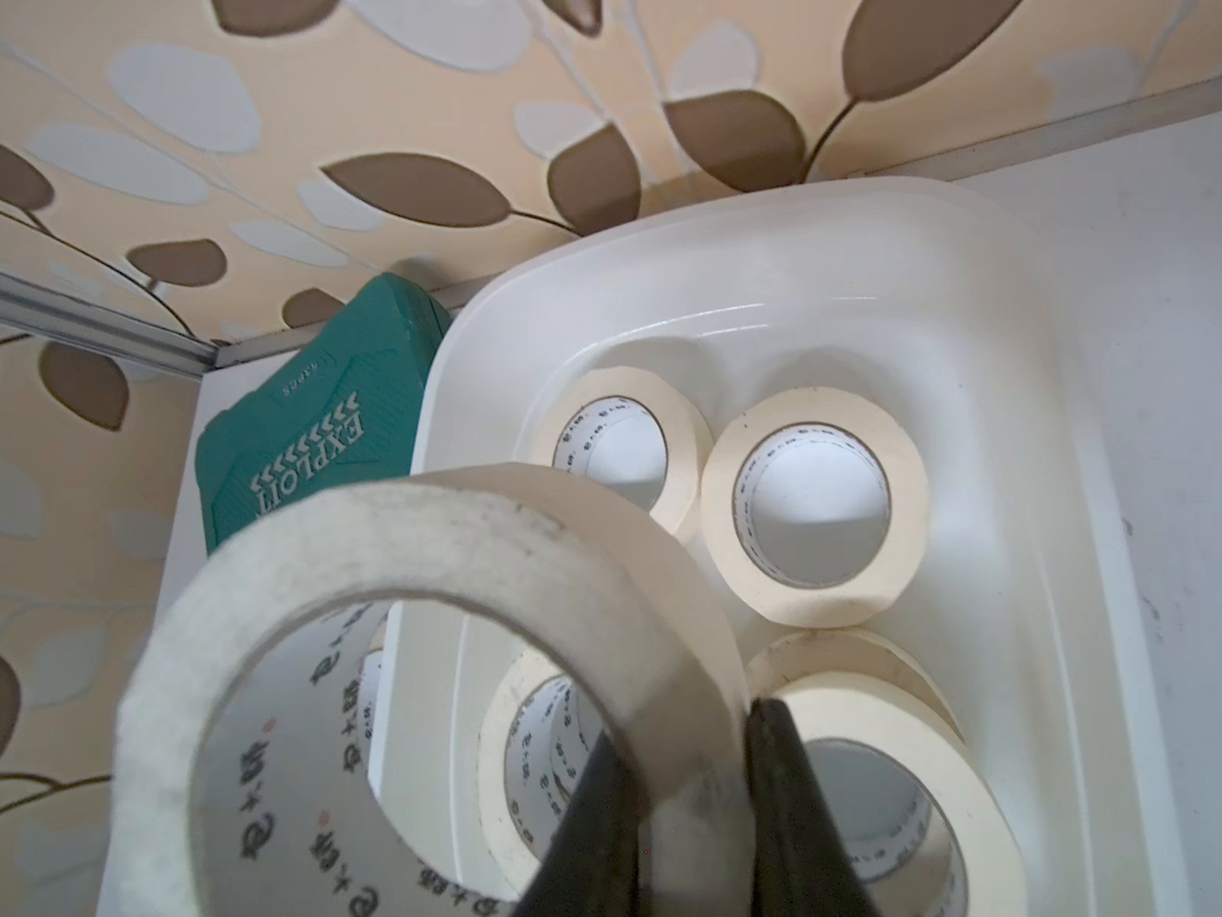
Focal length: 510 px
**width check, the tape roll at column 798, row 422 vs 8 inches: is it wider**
no

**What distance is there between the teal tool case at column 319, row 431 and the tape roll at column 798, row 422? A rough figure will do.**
~14 inches

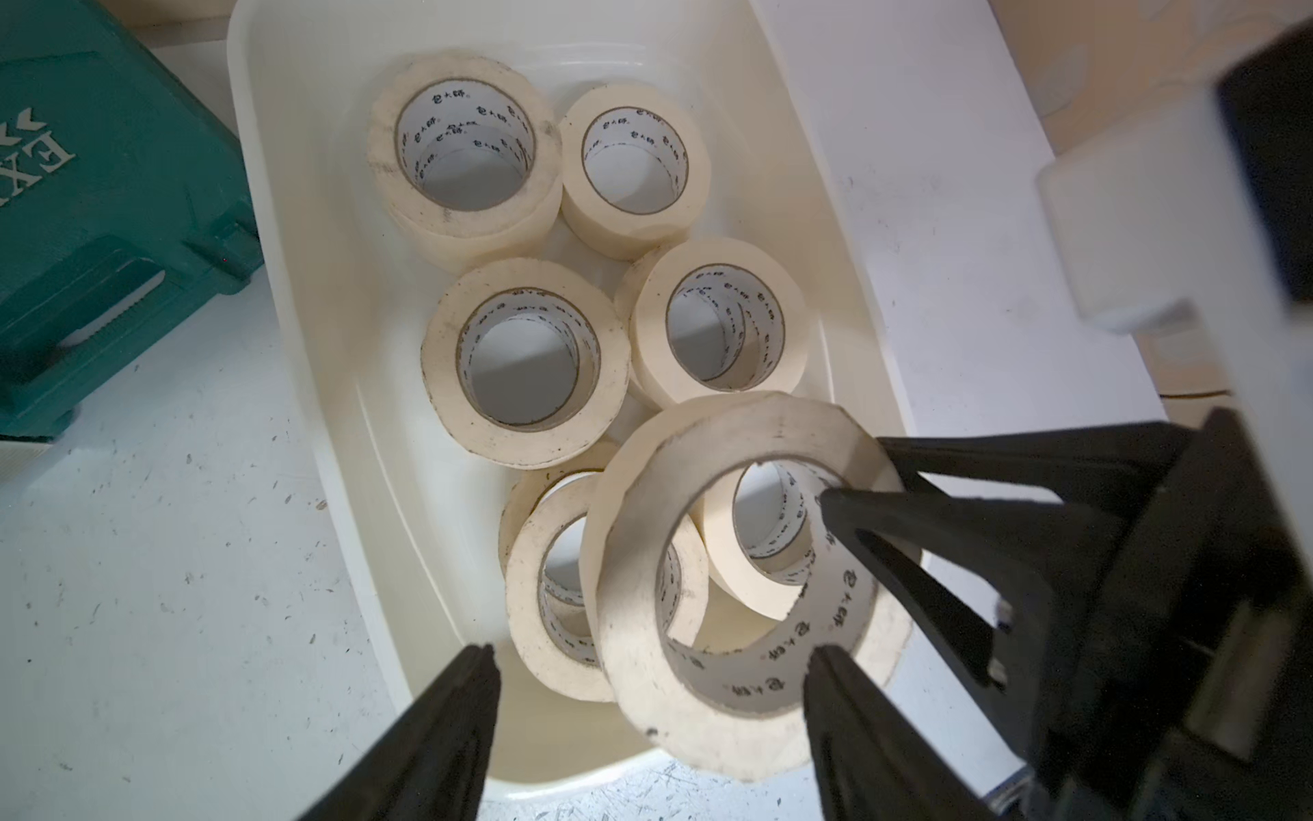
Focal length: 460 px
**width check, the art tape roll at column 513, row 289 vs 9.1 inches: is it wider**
no

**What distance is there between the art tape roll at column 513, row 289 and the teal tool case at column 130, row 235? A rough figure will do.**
~8 inches

